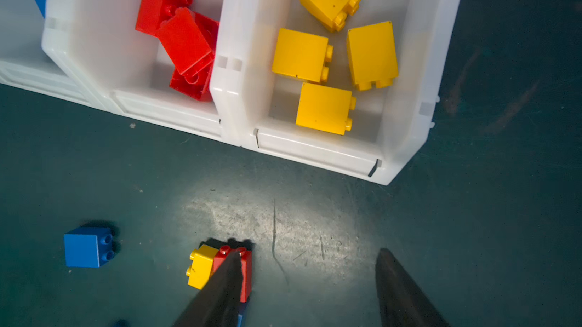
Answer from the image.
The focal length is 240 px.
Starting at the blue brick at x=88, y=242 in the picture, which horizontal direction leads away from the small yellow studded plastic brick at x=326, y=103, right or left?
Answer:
left
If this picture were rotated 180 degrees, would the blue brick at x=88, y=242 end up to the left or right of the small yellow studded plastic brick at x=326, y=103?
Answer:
right
